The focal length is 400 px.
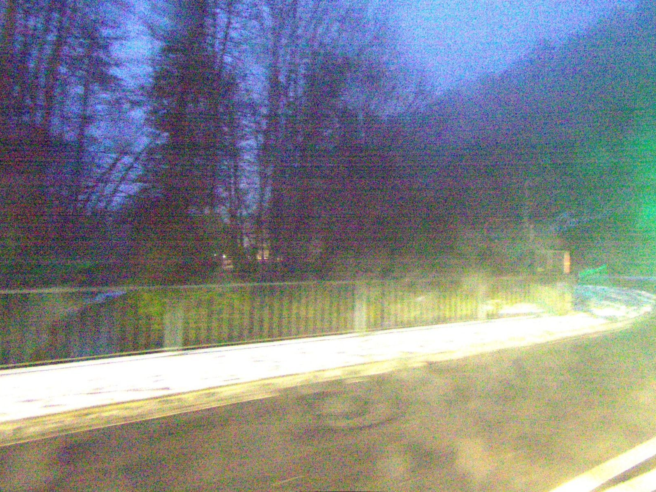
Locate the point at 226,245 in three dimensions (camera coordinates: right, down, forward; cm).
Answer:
(-297, 0, 1203)

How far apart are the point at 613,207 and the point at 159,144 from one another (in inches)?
2253

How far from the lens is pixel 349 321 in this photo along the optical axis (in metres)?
13.4

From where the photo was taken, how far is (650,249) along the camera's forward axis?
44.6 metres

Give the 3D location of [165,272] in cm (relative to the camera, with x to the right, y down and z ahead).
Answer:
(-460, 72, 1169)

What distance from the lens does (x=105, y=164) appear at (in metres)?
37.1

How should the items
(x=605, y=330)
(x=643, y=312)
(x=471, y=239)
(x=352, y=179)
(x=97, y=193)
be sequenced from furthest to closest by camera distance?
(x=97, y=193) → (x=471, y=239) → (x=352, y=179) → (x=643, y=312) → (x=605, y=330)

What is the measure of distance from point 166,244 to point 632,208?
191 feet

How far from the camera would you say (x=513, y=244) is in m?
18.6

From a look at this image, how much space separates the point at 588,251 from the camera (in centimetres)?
4926

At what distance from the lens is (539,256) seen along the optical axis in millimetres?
10746

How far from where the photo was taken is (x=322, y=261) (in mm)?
16223

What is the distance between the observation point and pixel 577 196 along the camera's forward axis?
53.4 metres

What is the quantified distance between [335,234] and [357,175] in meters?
2.61

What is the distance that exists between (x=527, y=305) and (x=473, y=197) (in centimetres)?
807

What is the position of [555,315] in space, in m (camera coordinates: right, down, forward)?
(5.01, 1.47, 8.65)

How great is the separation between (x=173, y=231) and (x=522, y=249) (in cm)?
1533

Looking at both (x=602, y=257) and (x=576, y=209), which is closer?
(x=602, y=257)

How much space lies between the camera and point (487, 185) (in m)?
19.0

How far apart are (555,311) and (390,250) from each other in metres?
9.48

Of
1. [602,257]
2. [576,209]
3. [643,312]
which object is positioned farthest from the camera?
[576,209]

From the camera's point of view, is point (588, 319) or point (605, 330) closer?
point (605, 330)

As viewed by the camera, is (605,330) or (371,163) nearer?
(605,330)
